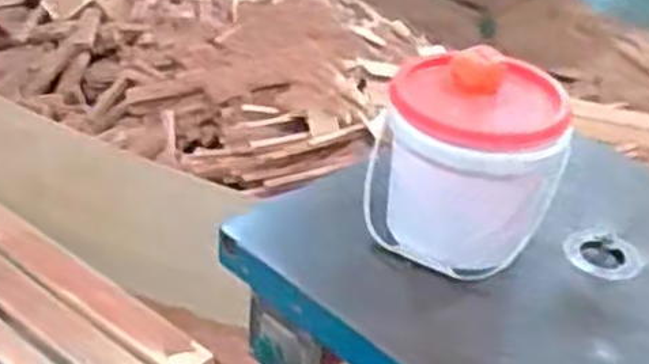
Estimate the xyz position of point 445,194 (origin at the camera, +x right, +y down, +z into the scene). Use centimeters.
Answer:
(13.8, 1.5, 109.3)

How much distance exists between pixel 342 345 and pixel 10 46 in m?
2.038

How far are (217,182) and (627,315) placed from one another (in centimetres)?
137.0

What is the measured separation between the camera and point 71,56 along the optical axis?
2686 mm

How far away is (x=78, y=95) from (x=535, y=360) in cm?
191.1

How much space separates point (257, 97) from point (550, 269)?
1.513 metres

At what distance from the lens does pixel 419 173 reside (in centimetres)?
110.1

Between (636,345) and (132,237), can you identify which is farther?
(132,237)

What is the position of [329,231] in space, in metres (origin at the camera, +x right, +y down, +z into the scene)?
(0.007, 0.063, 1.205)

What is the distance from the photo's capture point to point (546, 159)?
103.8cm

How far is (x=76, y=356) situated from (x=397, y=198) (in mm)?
1004

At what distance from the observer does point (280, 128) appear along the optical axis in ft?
7.970

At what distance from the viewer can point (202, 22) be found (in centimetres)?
271.4

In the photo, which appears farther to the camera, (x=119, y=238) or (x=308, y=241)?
(x=119, y=238)

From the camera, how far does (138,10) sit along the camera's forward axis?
2.721m

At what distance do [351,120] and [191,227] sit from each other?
52.5 cm

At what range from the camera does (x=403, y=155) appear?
3.616ft

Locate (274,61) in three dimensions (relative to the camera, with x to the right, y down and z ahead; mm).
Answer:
(-138, -330, 2623)

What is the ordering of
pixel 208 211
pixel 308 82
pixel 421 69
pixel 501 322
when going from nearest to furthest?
pixel 501 322 → pixel 421 69 → pixel 208 211 → pixel 308 82

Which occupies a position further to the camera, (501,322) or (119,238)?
(119,238)

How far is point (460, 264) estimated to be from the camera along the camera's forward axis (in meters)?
1.111

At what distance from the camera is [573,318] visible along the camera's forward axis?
105.9 centimetres

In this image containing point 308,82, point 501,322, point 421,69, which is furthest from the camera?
point 308,82
